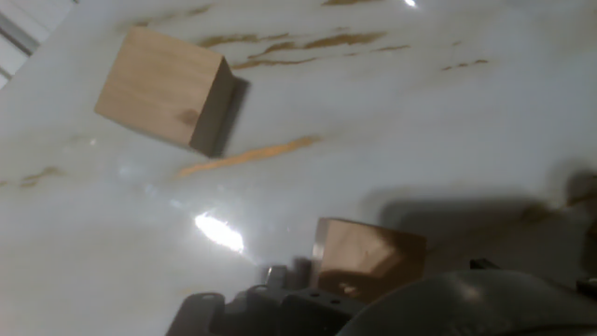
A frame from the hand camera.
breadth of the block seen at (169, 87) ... 64 mm
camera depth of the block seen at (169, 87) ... 210 mm
